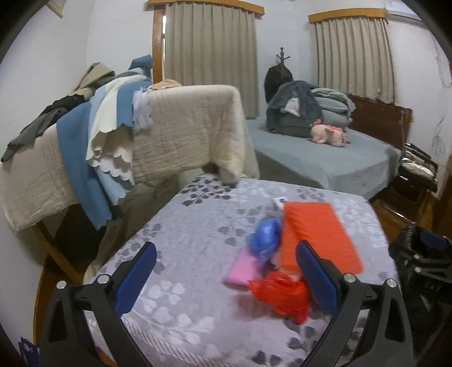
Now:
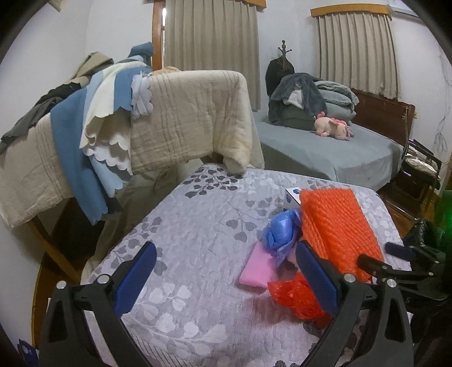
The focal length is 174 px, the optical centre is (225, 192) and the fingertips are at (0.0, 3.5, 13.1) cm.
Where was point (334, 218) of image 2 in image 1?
[310, 227]
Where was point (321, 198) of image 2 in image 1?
[299, 209]
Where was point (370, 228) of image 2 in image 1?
[347, 235]
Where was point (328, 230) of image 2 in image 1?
[306, 237]
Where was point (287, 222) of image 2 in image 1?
[269, 228]
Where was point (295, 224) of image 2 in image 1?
[276, 231]
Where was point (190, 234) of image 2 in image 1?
[186, 239]
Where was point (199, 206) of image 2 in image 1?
[194, 214]
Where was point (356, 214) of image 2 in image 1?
[332, 222]
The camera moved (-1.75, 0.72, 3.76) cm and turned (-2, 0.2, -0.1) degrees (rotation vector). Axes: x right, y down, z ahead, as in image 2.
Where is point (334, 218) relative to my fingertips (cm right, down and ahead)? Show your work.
Same point in image 1: (310, 227)
Lens distortion: too large to triangulate
Depth ≈ 19.1 cm
Right of the camera ≈ 14.0 cm
Down from the camera ≈ 3.4 cm
From the fingertips = (right, down, depth) - fingertips = (14.0, 3.4, 19.1) - (0.0, 3.5, 13.1) = (14.0, -0.1, 6.0) cm
Would closing now pinch that exact spot? no
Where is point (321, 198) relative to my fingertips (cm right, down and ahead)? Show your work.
Same point in image 1: (299, 209)
Lens distortion: too large to triangulate
Depth ≈ 21.9 cm
Right of the camera ≈ 13.6 cm
Down from the camera ≈ 0.8 cm
From the fingertips = (right, down, depth) - fingertips = (13.6, 0.8, 21.9) - (0.0, 3.5, 13.1) = (13.6, -2.7, 8.8) cm
Would closing now pinch that exact spot? no
